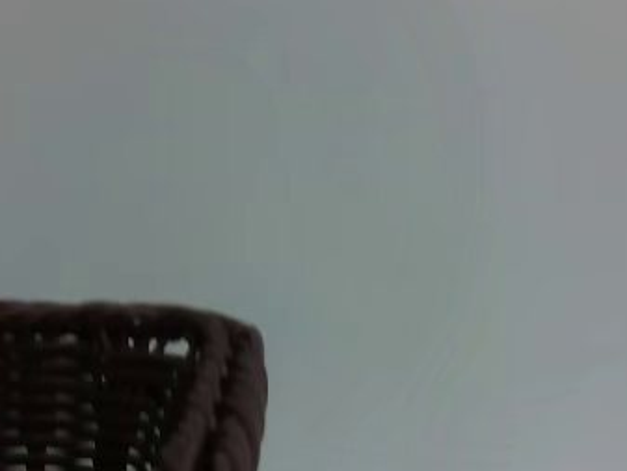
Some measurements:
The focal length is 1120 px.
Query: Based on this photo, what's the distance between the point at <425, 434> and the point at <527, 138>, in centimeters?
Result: Around 13.3 cm, point to point.
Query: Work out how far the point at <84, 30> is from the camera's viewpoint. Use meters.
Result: Its depth is about 0.475 m.
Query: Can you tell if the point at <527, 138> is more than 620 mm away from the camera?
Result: nope
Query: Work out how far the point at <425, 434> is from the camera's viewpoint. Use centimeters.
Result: That's 48.6 cm.
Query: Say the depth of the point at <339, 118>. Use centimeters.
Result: It's about 47.2 cm away.
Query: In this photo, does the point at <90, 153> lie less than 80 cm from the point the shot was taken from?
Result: yep
